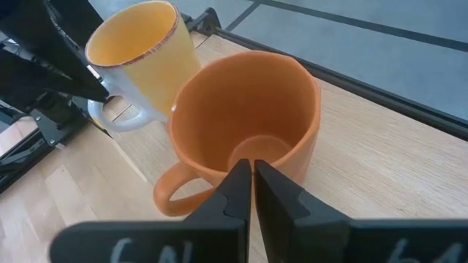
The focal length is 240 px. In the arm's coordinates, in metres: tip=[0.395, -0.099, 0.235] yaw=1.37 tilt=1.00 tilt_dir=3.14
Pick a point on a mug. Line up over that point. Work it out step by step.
Mug: pixel (142, 57)
Spot straight below the gripper: (284, 224)
Gap right in the picture ≈ -0.082 m
Gap up in the picture ≈ 0.103 m
Picture right, in the arm's axes = (cos(yaw), sin(yaw)) = (cos(1.37), sin(1.37)) = (0.199, 0.980)
Picture up, in the arm's axes = (-sin(yaw), cos(yaw)) = (-0.980, 0.199)
Move = gap right × picture right + gap up × picture up = -0.082 × (0.199, 0.980) + 0.103 × (-0.980, 0.199) = (-0.117, -0.060) m
Goal = tip + move = (0.395, -0.099) + (-0.117, -0.060) = (0.278, -0.159) m
Length of the move = √((-0.117)² + (-0.060)²) = 0.131 m
Already lined up (within 0.02 m)? 0.131 ≥ 0.02, so no
